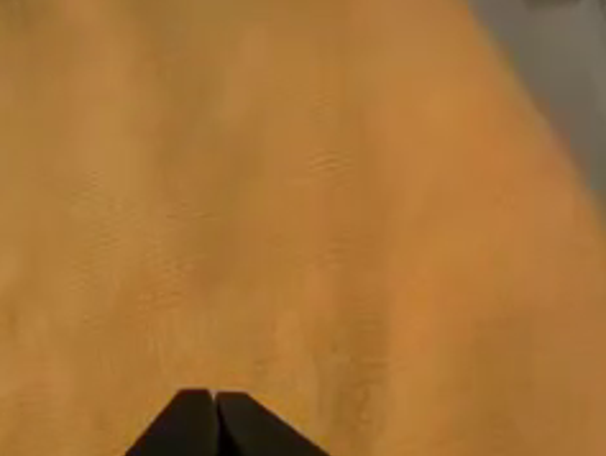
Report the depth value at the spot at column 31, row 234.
I'd estimate 18.6 centimetres.

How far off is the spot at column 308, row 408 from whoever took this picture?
Roughly 15.6 centimetres.

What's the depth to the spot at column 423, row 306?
Roughly 16.7 centimetres.

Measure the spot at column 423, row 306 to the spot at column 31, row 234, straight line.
Estimated: 8.8 centimetres.

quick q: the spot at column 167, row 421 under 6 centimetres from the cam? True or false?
False.

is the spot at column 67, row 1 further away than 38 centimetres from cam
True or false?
False.

